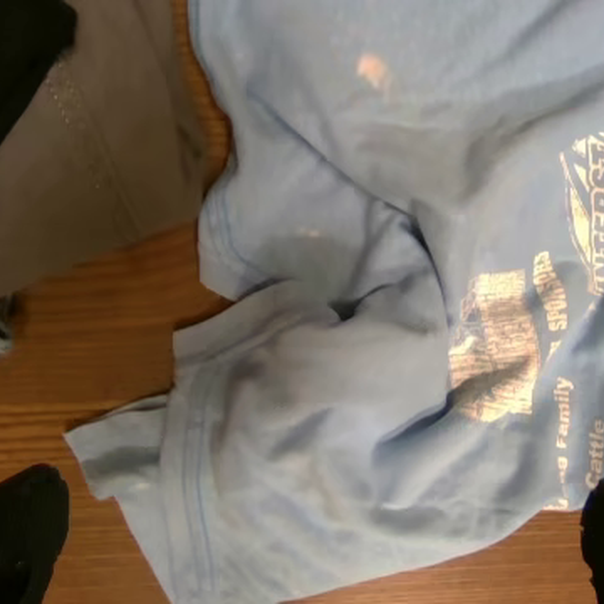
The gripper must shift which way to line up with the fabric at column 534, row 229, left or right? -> The lateral correction needed for the fabric at column 534, row 229 is to the right.
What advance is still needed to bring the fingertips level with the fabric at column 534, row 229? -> The approach depth from the fingertips to the fabric at column 534, row 229 is about 7.9 inches.
